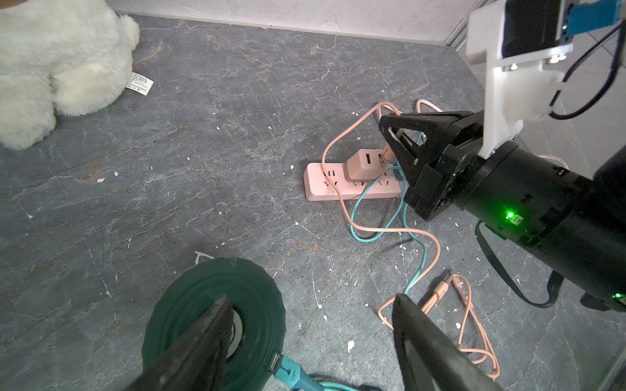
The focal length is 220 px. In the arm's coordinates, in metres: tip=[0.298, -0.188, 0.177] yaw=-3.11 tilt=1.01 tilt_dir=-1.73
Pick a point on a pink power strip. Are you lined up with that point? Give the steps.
Pink power strip: pixel (388, 189)
Where the gripper would land if it went straight down: (285, 313)
Gap right in the image ≈ 0.157 m
Gap up in the image ≈ 0.153 m
Image right, in the arm's axes = (cos(yaw), sin(yaw)) = (cos(-3.11), sin(-3.11)) = (-1.000, -0.032)
Image up, in the arm's axes = (-sin(yaw), cos(yaw)) = (0.032, -1.000)
Move = gap right × image right + gap up × image up = 0.157 × (-1.000, -0.032) + 0.153 × (0.032, -1.000) = (-0.152, -0.158) m
Goal = tip + move = (0.298, -0.188) + (-0.152, -0.158) = (0.146, -0.346) m
Length of the move = √((-0.152)² + (-0.158)²) = 0.219 m
Lined up (within 0.02 m)? 0.219 ≥ 0.02, so no
